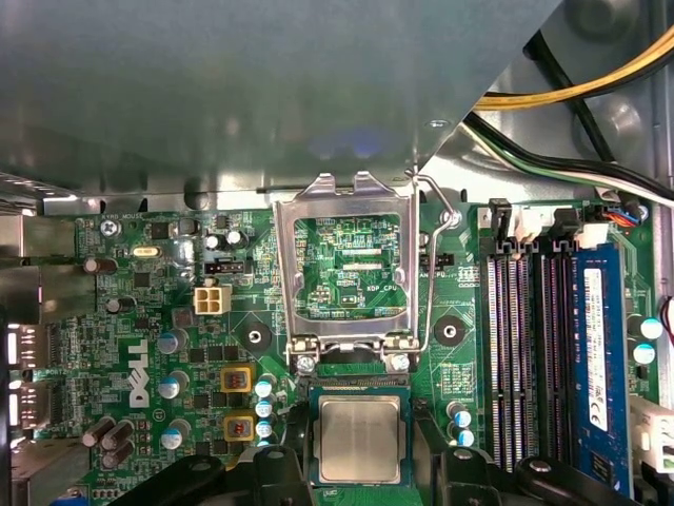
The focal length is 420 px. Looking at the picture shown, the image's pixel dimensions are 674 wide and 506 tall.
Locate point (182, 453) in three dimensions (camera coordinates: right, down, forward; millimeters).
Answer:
(-60, 76, 161)

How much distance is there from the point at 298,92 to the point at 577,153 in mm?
144

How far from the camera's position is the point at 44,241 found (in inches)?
5.75

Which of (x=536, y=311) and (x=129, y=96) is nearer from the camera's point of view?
(x=129, y=96)

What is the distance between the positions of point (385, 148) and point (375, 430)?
0.101 meters

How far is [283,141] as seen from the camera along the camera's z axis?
106mm

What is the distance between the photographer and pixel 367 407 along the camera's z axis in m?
0.153

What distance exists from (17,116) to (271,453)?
0.318 feet

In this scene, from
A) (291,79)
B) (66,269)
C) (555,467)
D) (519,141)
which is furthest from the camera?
(519,141)

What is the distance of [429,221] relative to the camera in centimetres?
16.2

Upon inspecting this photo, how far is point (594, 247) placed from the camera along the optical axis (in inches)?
5.54

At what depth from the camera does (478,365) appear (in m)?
0.161

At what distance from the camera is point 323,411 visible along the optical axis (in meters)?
0.154

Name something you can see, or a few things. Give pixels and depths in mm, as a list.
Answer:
- blue memory stick (595,359): 140 mm
- cpu (358,439): 153 mm
- motherboard socket (357,382): 156 mm

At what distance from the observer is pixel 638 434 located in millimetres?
141

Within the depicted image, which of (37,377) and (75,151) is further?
(37,377)

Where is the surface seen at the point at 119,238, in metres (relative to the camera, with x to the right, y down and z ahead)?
(-0.086, -0.008, 0.163)

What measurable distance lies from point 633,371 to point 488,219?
8.1 centimetres
